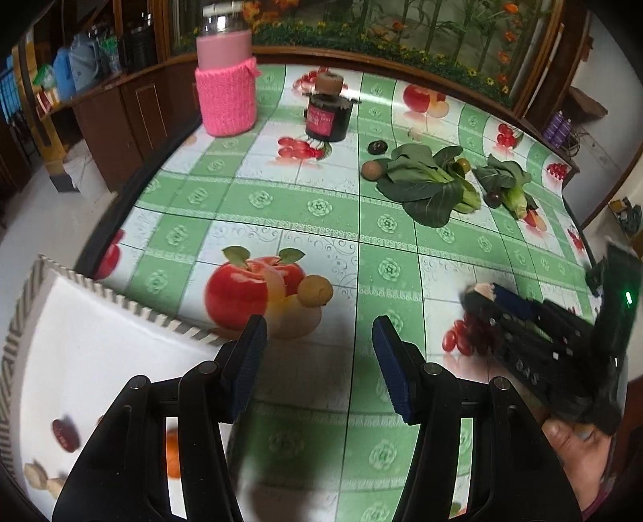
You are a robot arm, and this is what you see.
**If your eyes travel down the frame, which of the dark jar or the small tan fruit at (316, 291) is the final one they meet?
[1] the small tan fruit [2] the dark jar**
1

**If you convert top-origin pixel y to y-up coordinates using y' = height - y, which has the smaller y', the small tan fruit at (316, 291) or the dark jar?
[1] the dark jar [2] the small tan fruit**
2

